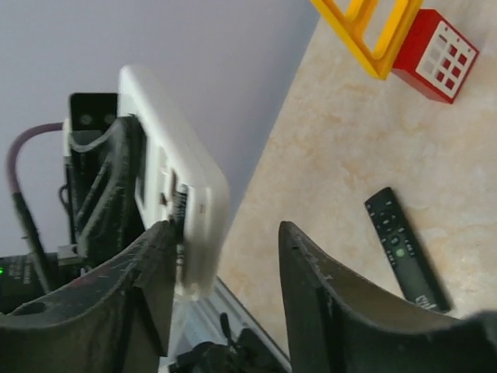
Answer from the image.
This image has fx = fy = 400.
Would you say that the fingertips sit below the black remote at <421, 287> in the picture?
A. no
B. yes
A

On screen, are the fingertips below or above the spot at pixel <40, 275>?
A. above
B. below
A

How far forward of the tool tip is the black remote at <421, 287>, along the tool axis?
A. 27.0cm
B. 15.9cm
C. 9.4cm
C

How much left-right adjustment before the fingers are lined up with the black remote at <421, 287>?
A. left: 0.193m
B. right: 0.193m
B

